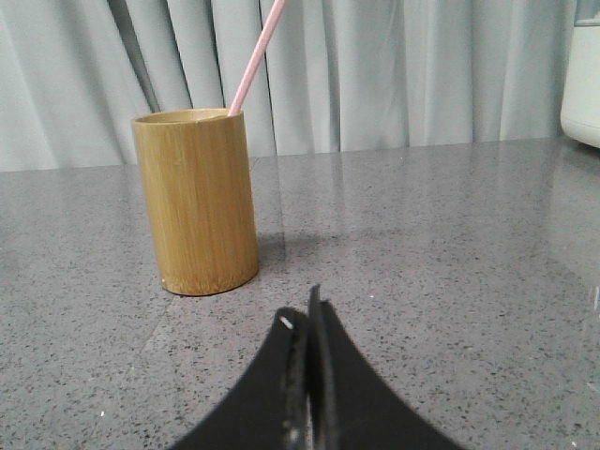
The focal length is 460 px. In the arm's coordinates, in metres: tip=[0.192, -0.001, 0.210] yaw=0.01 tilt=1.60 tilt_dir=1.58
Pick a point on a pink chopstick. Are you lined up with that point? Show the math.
Pink chopstick: pixel (252, 61)
Going straight down, the gripper lands: below the picture
Error right in the picture: about -0.030 m
Error up in the picture: about 0.251 m
Picture right, in the arm's axes = (cos(yaw), sin(yaw)) = (cos(0.01), sin(0.01)) = (1.000, 0.010)
Picture up, in the arm's axes = (-sin(yaw), cos(yaw)) = (-0.010, 1.000)
Move = error right * picture right + error up * picture up = -0.030 * (1.000, 0.010) + 0.251 * (-0.010, 1.000) = (-0.033, 0.251) m
Goal = tip + move = (0.192, -0.001) + (-0.033, 0.251) = (0.159, 0.250) m
Length of the move = sqrt((-0.033)^2 + 0.251^2) = 0.253 m
Lined up (within 0.02 m)? 0.253 >= 0.02, so no
